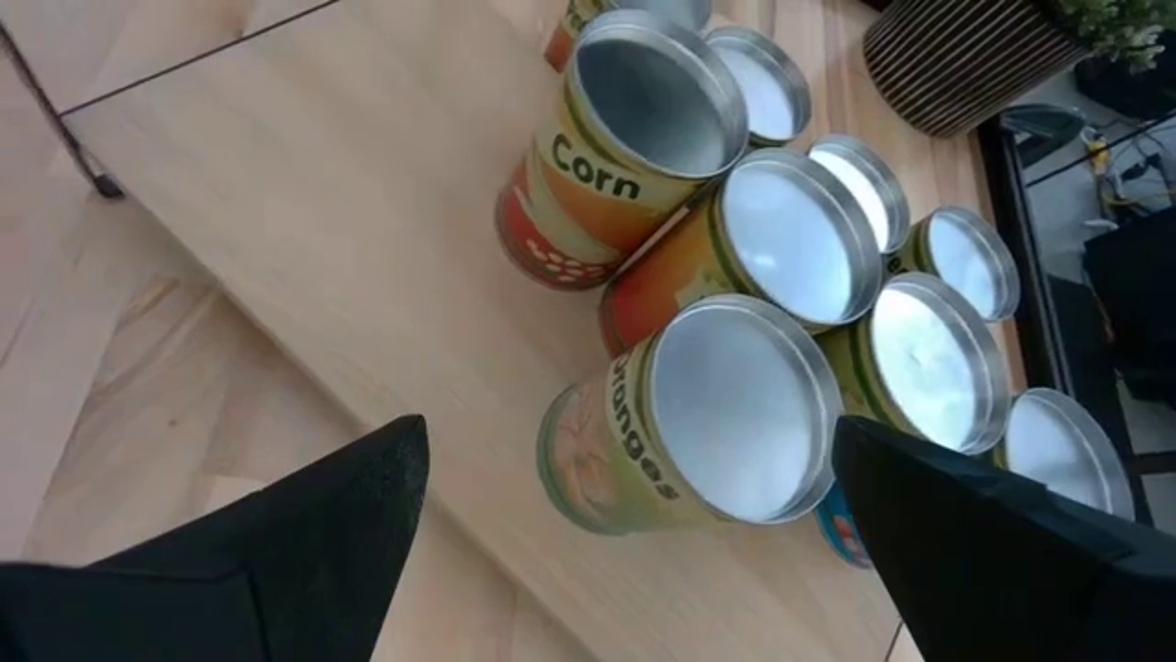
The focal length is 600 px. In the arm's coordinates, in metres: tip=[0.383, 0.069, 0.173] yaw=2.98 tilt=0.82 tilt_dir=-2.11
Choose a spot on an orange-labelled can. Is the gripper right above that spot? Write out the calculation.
Orange-labelled can: pixel (708, 433)
Spot straight below the gripper: (477, 508)
Offset right in the picture ≈ 0.045 m
Offset up in the picture ≈ 0.013 m
Picture right, in the arm's axes = (cos(yaw), sin(yaw)) = (cos(2.98), sin(2.98)) = (-0.987, 0.161)
Picture up, in the arm's axes = (-sin(yaw), cos(yaw)) = (-0.161, -0.987)
Move = offset right * picture right + offset up * picture up = 0.045 * (-0.987, 0.161) + 0.013 * (-0.161, -0.987) = (-0.047, -0.006) m
Target = tip + move = (0.383, 0.069) + (-0.047, -0.006) = (0.336, 0.063) m
Length of the move = sqrt((-0.047)^2 + (-0.006)^2) = 0.047 m
Lined up (within 0.02 m)? 0.047 >= 0.02, so no
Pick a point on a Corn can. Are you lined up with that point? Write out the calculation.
Corn can: pixel (616, 148)
Spot straight below the gripper: (477, 508)
Offset right in the picture ≈ 0.017 m
Offset up in the picture ≈ 0.103 m
Picture right, in the arm's axes = (cos(yaw), sin(yaw)) = (cos(2.98), sin(2.98)) = (-0.987, 0.161)
Picture up, in the arm's axes = (-sin(yaw), cos(yaw)) = (-0.161, -0.987)
Move = offset right * picture right + offset up * picture up = 0.017 * (-0.987, 0.161) + 0.103 * (-0.161, -0.987) = (-0.033, -0.099) m
Target = tip + move = (0.383, 0.069) + (-0.033, -0.099) = (0.350, -0.030) m
Length of the move = sqrt((-0.033)^2 + (-0.099)^2) = 0.104 m
Lined up (within 0.02 m)? 0.104 >= 0.02, so no
